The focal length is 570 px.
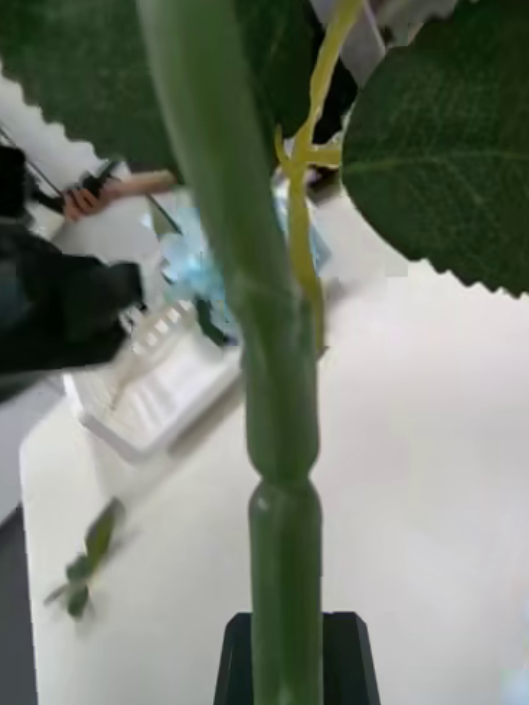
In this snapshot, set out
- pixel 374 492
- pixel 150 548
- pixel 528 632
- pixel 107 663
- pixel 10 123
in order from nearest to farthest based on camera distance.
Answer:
pixel 528 632 < pixel 374 492 < pixel 107 663 < pixel 150 548 < pixel 10 123

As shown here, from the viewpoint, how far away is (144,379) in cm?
84.8

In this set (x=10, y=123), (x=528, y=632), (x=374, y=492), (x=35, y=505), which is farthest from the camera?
(x=10, y=123)

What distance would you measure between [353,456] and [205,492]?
18.0 cm

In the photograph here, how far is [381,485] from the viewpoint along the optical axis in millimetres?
461

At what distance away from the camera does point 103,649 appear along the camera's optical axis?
0.539 m

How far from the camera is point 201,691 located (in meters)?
0.438

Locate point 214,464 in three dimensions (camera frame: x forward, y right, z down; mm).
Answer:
(624, -55, 123)

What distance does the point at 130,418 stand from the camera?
30.26 inches

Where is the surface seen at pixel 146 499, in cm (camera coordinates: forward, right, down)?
(66.2, -13.6, 17.0)

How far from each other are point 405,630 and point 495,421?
0.550 ft

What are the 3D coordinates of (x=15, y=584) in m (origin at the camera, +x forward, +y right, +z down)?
(2.209, -0.959, 0.895)

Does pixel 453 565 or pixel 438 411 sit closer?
pixel 453 565

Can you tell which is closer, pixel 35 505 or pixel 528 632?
pixel 528 632

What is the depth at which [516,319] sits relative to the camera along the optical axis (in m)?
0.487

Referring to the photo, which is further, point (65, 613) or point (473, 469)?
point (65, 613)

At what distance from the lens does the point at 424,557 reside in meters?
0.395

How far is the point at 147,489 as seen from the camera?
0.674m

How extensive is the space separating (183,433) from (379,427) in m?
0.287

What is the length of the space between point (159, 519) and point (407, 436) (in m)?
0.296

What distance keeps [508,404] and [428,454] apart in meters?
0.073

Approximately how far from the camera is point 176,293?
2.674 ft

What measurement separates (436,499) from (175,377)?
1.520 ft
